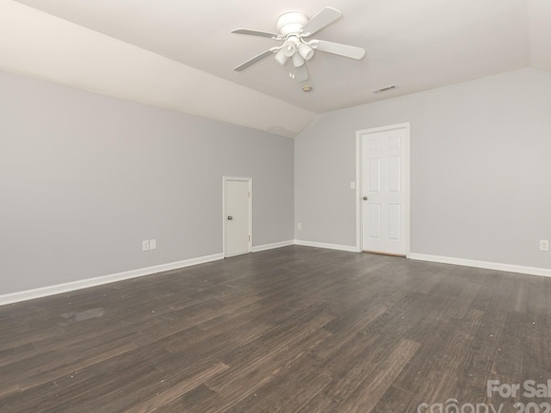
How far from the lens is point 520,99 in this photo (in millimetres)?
3767

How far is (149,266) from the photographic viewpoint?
4052 mm

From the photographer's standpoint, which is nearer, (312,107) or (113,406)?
(113,406)

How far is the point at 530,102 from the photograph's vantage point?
370 cm

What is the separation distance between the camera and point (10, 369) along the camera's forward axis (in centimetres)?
185

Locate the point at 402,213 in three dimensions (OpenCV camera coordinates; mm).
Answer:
(2164, 114, 4879)

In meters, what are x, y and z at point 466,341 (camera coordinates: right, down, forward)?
(1.39, 0.98, 2.06)

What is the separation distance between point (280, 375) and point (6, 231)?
3106mm

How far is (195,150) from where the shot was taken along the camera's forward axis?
15.0 ft

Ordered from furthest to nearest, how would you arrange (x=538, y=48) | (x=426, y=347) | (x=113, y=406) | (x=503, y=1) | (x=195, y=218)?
(x=195, y=218)
(x=538, y=48)
(x=503, y=1)
(x=426, y=347)
(x=113, y=406)

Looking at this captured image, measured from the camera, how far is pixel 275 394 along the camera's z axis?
1544 mm

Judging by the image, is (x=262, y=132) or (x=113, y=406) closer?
(x=113, y=406)

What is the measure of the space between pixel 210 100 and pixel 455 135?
3.73 metres

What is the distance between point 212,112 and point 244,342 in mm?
3642

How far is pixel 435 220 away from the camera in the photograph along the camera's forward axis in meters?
4.49

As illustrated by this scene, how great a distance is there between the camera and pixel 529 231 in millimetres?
3727

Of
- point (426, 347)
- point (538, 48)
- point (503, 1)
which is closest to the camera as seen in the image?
point (426, 347)

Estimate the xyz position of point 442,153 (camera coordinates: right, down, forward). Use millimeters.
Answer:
(2583, -823, 4422)

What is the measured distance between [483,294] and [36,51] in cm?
516

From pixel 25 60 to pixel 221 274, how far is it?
314cm

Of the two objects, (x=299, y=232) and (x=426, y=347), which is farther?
(x=299, y=232)

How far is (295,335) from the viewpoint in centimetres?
219

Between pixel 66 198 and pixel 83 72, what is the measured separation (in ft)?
4.67
